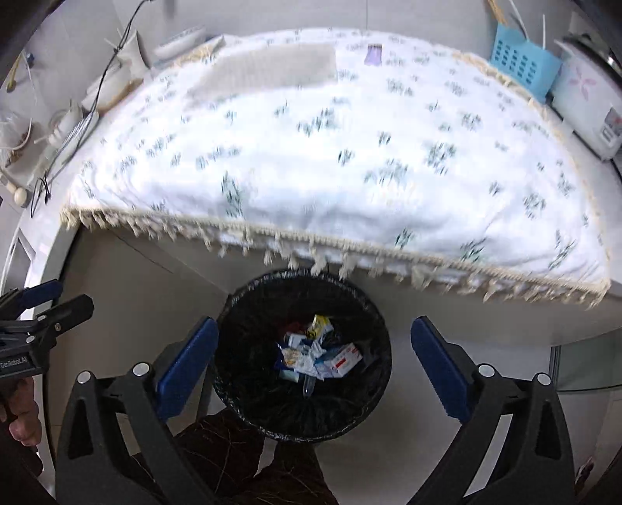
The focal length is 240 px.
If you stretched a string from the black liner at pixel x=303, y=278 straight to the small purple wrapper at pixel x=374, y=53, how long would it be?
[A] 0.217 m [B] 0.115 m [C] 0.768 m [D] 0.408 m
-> [D]
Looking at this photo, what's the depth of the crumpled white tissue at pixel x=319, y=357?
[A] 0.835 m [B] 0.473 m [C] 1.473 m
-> [B]
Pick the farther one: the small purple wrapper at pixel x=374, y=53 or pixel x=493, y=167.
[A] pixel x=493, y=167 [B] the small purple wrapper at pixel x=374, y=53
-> [B]
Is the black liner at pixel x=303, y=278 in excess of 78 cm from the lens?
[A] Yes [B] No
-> [B]
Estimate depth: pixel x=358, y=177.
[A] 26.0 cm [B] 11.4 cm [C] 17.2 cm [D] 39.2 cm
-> [C]
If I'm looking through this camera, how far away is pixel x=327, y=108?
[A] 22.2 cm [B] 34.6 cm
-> [A]
